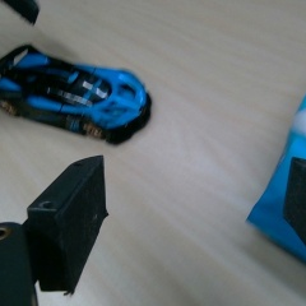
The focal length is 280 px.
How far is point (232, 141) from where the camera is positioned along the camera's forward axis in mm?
219

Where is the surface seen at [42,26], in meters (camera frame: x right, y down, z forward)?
(-0.146, -0.168, 0.374)

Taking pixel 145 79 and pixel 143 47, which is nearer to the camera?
pixel 145 79

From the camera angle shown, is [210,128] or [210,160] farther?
[210,128]

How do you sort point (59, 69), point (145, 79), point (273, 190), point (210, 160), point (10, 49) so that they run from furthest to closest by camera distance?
point (10, 49), point (145, 79), point (59, 69), point (210, 160), point (273, 190)

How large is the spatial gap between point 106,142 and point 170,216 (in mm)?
86

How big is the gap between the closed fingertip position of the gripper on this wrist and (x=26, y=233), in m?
0.065

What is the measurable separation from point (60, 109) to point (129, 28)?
17.6cm

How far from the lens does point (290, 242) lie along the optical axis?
0.145 metres

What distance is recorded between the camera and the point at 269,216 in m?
0.150

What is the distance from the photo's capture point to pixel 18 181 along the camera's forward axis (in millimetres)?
217

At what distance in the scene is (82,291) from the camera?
16.2 cm

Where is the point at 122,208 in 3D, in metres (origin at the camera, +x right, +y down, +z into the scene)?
(-0.020, 0.038, 0.193)

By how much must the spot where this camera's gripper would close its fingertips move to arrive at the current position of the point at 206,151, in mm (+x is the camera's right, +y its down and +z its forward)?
(27, -8, 104)

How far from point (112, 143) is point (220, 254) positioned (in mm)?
121

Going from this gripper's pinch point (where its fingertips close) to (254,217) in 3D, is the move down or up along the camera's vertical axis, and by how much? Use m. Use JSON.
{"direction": "down", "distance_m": 0.030}

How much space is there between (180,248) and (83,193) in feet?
0.360

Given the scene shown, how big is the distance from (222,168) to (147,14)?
0.261 meters

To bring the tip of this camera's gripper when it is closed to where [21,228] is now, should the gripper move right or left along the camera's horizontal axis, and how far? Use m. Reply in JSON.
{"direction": "left", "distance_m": 0.046}

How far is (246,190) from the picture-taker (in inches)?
7.49

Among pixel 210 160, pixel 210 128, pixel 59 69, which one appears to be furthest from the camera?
pixel 59 69

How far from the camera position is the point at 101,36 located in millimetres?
342

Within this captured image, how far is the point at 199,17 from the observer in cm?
35.0

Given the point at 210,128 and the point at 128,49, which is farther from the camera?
the point at 128,49

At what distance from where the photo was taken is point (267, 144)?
213 millimetres

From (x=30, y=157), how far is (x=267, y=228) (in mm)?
186

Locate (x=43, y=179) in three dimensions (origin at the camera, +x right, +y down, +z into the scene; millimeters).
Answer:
(-83, 20, 215)
